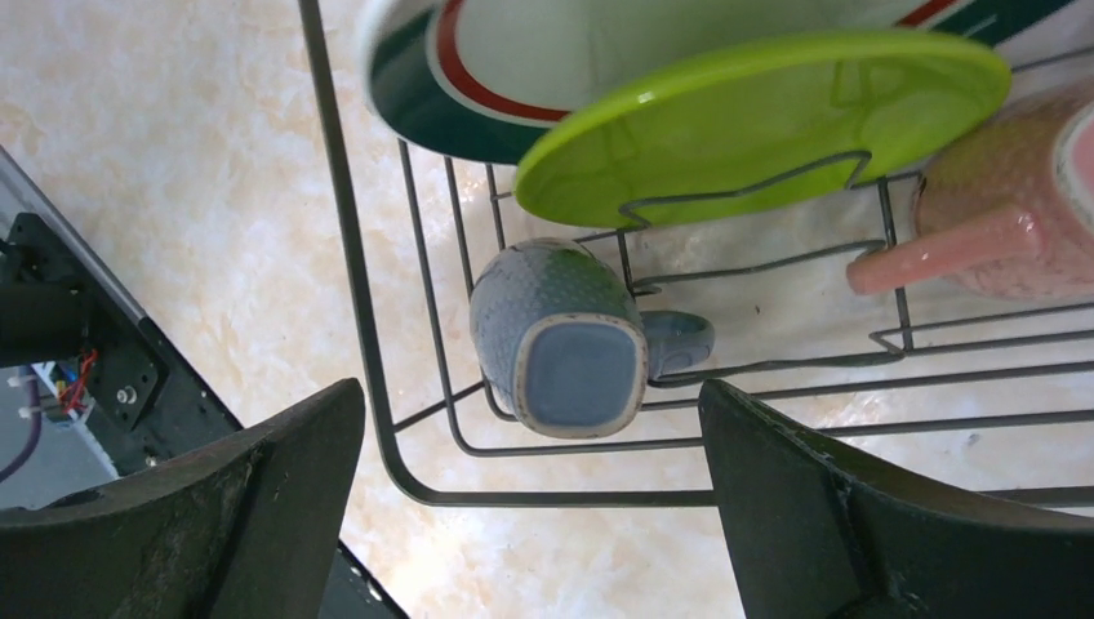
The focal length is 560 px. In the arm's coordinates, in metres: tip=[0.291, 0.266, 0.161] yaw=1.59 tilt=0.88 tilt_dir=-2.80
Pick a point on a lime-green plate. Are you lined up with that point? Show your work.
Lime-green plate: pixel (773, 103)
Where the gripper would land if lowered vertically: (562, 376)
Offset right in the image ≈ 0.059 m
Offset up in the image ≈ 0.079 m
Image right, in the arm's axes = (cos(yaw), sin(yaw)) = (cos(1.59), sin(1.59)) = (-0.019, 1.000)
Image up, in the arm's axes = (-sin(yaw), cos(yaw)) = (-1.000, -0.019)
Move = offset right × image right + offset up × image up = 0.059 × (-0.019, 1.000) + 0.079 × (-1.000, -0.019) = (-0.080, 0.057) m
New position = tip + move = (0.291, 0.266) + (-0.080, 0.057) = (0.211, 0.323) m
Length of the move = √((-0.080)² + 0.057²) = 0.098 m
Lined up (within 0.02 m)? 0.098 ≥ 0.02, so no
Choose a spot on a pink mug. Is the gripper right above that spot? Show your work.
Pink mug: pixel (1004, 203)
Where the gripper would land if lowered vertically: (562, 376)
Offset right in the image ≈ 0.117 m
Offset up in the image ≈ 0.052 m
Image right, in the arm's axes = (cos(yaw), sin(yaw)) = (cos(1.59), sin(1.59)) = (-0.019, 1.000)
Image up, in the arm's axes = (-sin(yaw), cos(yaw)) = (-1.000, -0.019)
Move = offset right × image right + offset up × image up = 0.117 × (-0.019, 1.000) + 0.052 × (-1.000, -0.019) = (-0.054, 0.116) m
New position = tip + move = (0.291, 0.266) + (-0.054, 0.116) = (0.237, 0.382) m
Length of the move = √((-0.054)² + 0.116²) = 0.128 m
Lined up (within 0.02 m)? 0.128 ≥ 0.02, so no
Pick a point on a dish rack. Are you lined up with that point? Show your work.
Dish rack: pixel (898, 344)
Where the gripper would land if lowered vertically: (562, 376)
Offset right in the image ≈ 0.116 m
Offset up in the image ≈ 0.004 m
Image right, in the arm's axes = (cos(yaw), sin(yaw)) = (cos(1.59), sin(1.59)) = (-0.019, 1.000)
Image up, in the arm's axes = (-sin(yaw), cos(yaw)) = (-1.000, -0.019)
Move = offset right × image right + offset up × image up = 0.116 × (-0.019, 1.000) + 0.004 × (-1.000, -0.019) = (-0.006, 0.116) m
New position = tip + move = (0.291, 0.266) + (-0.006, 0.116) = (0.285, 0.382) m
Length of the move = √((-0.006)² + 0.116²) = 0.116 m
Lined up (within 0.02 m)? 0.116 ≥ 0.02, so no
